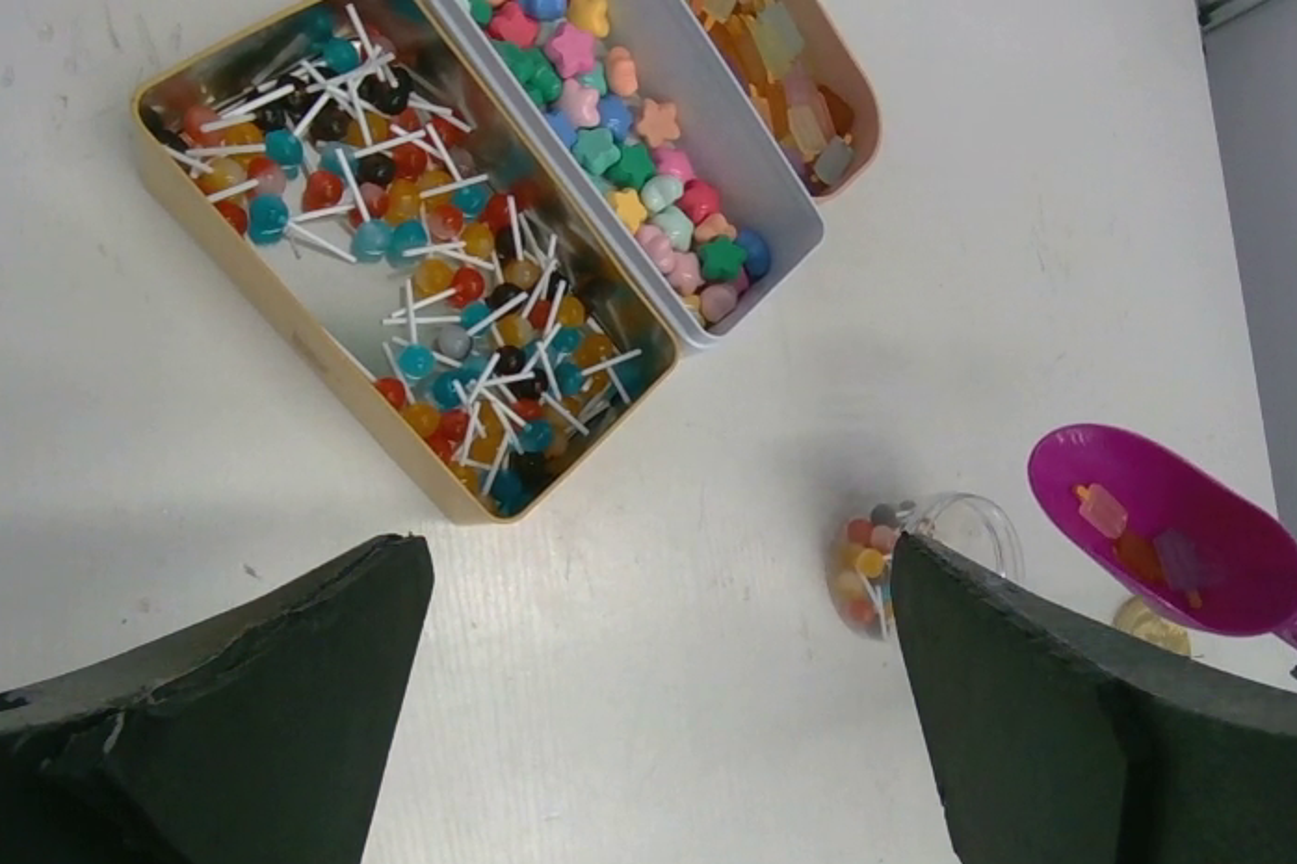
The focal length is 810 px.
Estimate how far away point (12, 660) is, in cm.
26.3
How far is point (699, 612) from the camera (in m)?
0.394
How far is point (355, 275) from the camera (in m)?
0.326
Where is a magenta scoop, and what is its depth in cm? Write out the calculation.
Pixel: (1262, 595)
Edges: (1204, 628), (1274, 519)
Size in pixels = sqrt((1274 - 1204)^2 + (628 - 519)^2) = 130 px
Real size: about 5.5 cm
Distance = focal length * real size / size in pixels = 810 * 5.5 / 130 = 34.3 cm
